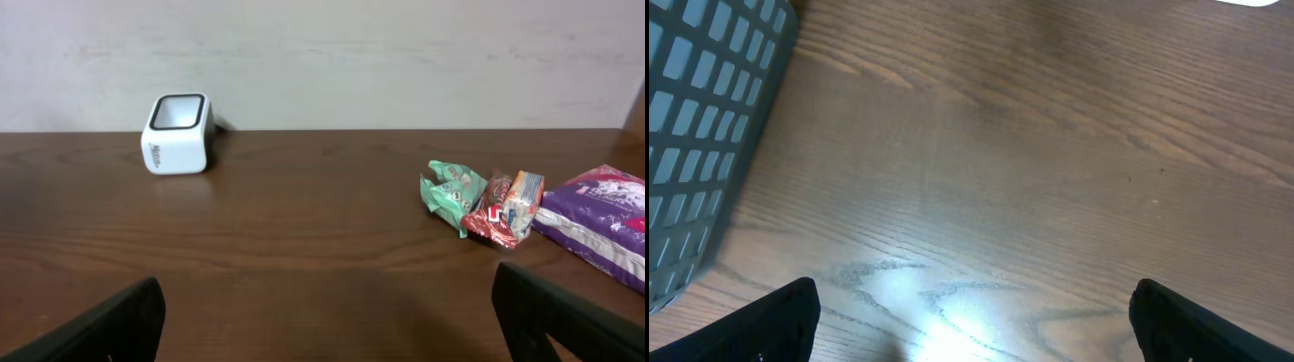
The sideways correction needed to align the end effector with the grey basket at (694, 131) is 8 inches left.
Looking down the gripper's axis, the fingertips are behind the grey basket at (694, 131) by 6 inches.
